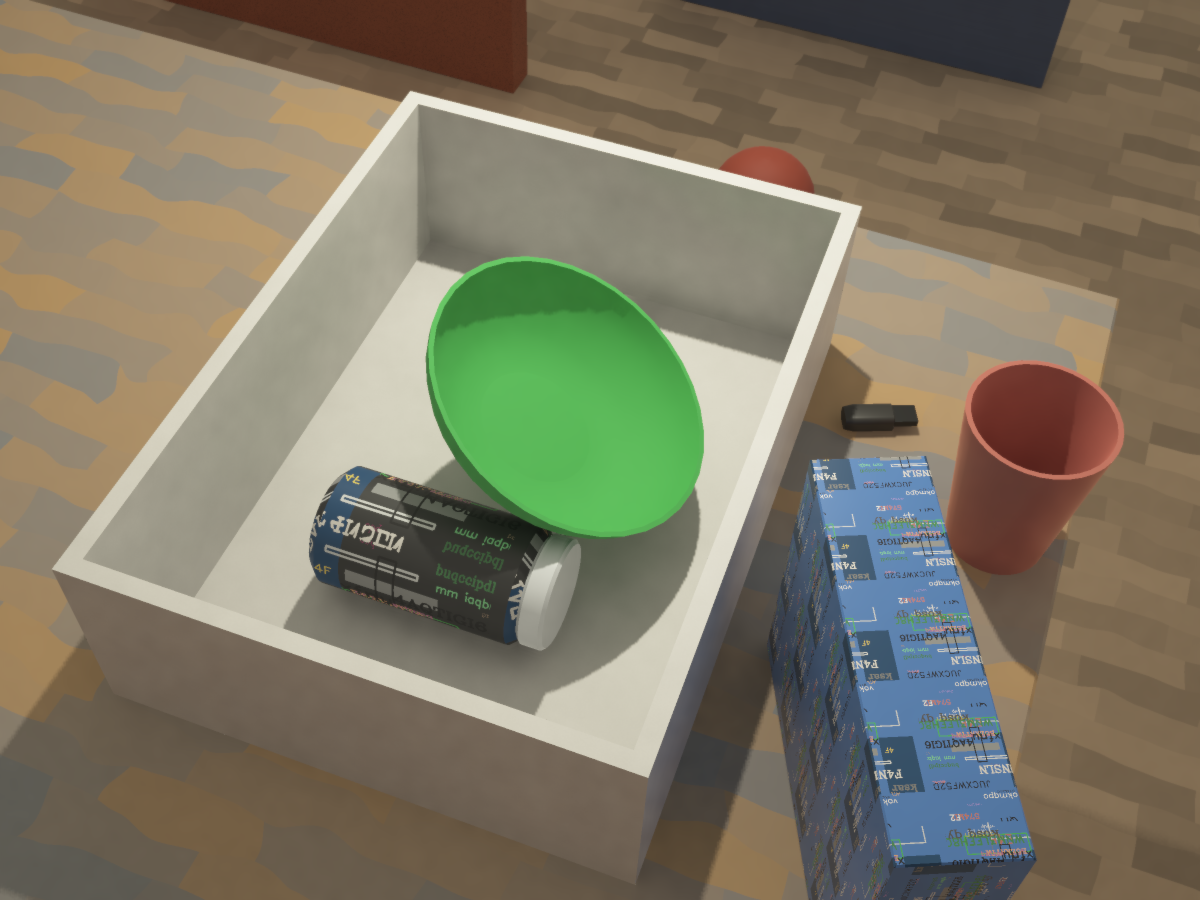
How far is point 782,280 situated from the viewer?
0.892 meters

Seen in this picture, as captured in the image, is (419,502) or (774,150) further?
(774,150)

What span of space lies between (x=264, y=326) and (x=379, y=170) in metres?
0.146

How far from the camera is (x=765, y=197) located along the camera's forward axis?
2.777 ft

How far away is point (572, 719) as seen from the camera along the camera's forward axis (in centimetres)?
74.6

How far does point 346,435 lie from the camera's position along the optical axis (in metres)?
0.866

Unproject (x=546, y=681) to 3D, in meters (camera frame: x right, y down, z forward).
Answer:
(-0.029, 0.127, 0.760)

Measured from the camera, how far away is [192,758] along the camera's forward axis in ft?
2.392

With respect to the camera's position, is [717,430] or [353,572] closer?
[353,572]

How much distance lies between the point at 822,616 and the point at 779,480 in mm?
214

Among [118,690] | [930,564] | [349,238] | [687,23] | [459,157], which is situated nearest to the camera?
[930,564]

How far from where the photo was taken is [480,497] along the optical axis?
838 mm

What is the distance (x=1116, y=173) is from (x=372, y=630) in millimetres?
1836

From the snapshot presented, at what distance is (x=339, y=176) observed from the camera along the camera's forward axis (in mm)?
1025

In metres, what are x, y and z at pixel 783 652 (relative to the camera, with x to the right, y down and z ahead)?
(0.097, 0.107, 0.733)

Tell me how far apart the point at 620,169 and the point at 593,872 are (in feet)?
1.399

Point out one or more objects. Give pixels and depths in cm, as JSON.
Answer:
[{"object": "cup", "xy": [1034, 436], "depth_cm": 81.1}, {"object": "bowl", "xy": [563, 399], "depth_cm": 82.4}]

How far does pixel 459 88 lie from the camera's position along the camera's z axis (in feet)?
7.656
